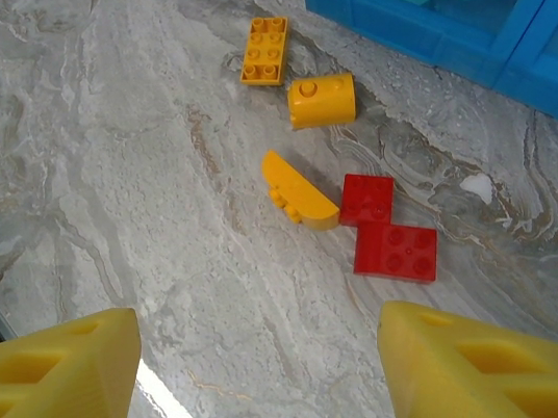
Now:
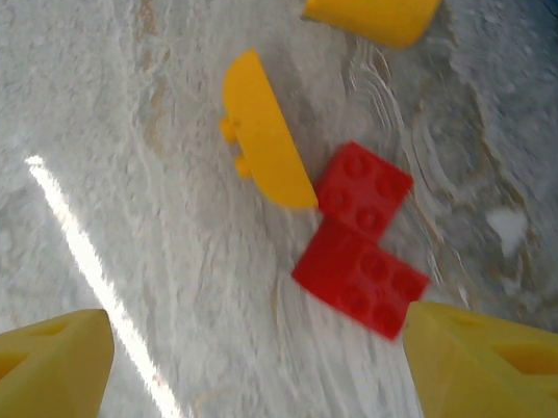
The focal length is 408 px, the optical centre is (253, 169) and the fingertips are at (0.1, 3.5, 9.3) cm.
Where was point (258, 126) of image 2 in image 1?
[288, 183]
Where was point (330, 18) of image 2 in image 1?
[307, 122]
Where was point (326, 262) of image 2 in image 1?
[367, 249]
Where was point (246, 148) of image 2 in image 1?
[287, 197]
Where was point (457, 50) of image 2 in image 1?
[387, 107]
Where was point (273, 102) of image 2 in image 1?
[293, 170]
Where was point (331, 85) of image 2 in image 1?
[325, 156]
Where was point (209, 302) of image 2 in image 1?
[309, 312]
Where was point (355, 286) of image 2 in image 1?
[392, 255]
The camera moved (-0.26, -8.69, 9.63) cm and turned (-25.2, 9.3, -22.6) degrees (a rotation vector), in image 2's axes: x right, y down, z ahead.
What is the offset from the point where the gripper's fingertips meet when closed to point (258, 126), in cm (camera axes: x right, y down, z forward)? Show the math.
Same point in image 1: (288, 183)
Lens distortion: small
Corrected for the turn = (288, 183) rotated by (25.2, -9.3, 22.6) degrees = (251, -1)
Parallax in y = -1 - 126 = -127 px
Pixels from centre = -1 - 169 = -170 px
Depth = (focal length * move down - pixels from centre * move ahead) / parallax = (408 * (-8.69) - (-170) * 9.63) / (-127) = (-3545.52 - (-1637.1)) / (-127) = -1908.42 / (-127) = 15.0 cm
Right of the camera = (x - centre x) * depth / focal length = (258 - 253) * 15.0 / 408 = 0.2 cm
Down from the camera = (y - centre y) * depth / focal length = (126 - 169) * 15.0 / 408 = -1.6 cm
Offset = (right, down, depth) - fingertips = (0.2, -1.6, 15.0) - (0.1, 3.5, 9.3) = (0.1, -5.1, 5.7) cm
Is that point where the fingertips would close? no
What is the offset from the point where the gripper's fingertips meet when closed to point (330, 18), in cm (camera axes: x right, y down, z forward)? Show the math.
Same point in image 1: (307, 122)
Lens distortion: small
Corrected for the turn = (307, 122) rotated by (25.2, -9.3, 22.6) degrees = (299, -60)
Parallax in y = -60 - 18 = -78 px
Pixels from centre = -60 - 169 = -229 px
Depth = (focal length * move down - pixels from centre * move ahead) / parallax = (408 * (-8.69) - (-229) * 9.63) / (-78) = (-3545.52 - (-2205.27)) / (-78) = -1340.25 / (-78) = 17.2 cm
Right of the camera = (x - centre x) * depth / focal length = (330 - 253) * 17.2 / 408 = 3.2 cm
Down from the camera = (y - centre y) * depth / focal length = (18 - 169) * 17.2 / 408 = -6.4 cm
Offset = (right, down, depth) - fingertips = (3.2, -6.4, 17.2) - (0.1, 3.5, 9.3) = (3.1, -9.9, 7.9) cm
Is that point where the fingertips would close? no
